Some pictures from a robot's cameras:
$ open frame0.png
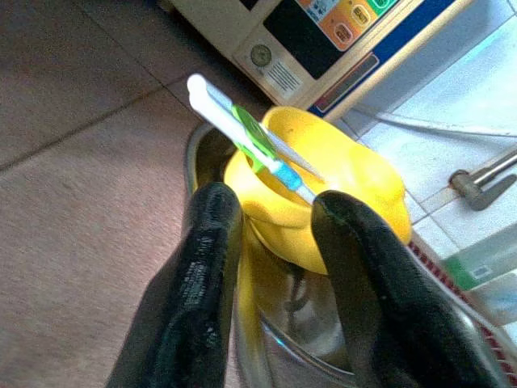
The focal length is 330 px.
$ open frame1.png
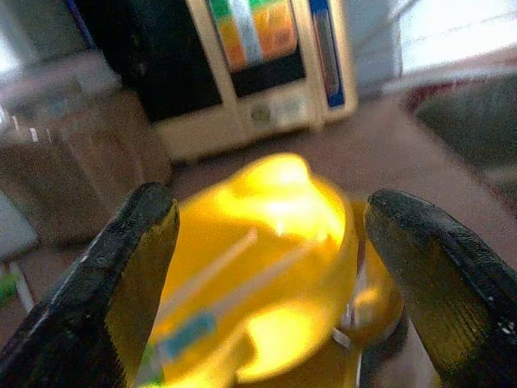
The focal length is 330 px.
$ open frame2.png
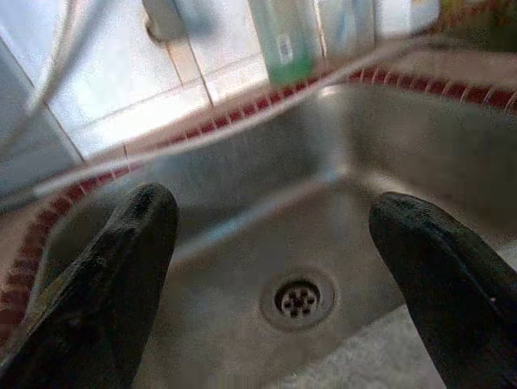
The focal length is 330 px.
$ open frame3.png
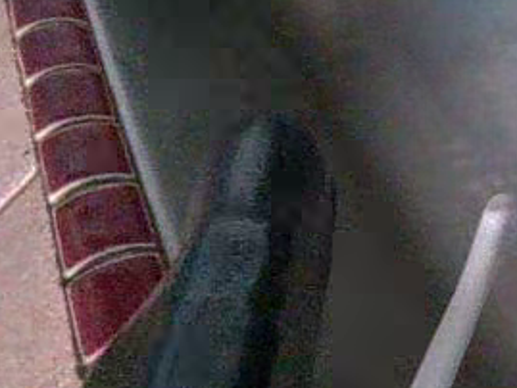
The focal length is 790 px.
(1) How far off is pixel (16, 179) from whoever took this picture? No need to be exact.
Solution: 19 cm
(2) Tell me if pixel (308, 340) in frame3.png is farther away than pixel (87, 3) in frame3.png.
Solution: no
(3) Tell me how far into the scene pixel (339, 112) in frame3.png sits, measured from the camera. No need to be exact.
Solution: 30 cm
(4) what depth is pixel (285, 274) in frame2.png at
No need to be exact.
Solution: 38 cm
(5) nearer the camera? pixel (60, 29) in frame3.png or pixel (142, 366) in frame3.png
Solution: pixel (142, 366) in frame3.png
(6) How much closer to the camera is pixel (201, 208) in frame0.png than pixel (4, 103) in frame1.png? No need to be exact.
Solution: 14 cm
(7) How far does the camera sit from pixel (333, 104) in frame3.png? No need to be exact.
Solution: 30 cm
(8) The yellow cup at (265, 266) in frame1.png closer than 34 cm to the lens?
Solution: yes
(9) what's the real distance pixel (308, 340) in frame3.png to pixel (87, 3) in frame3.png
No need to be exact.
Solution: 17 cm
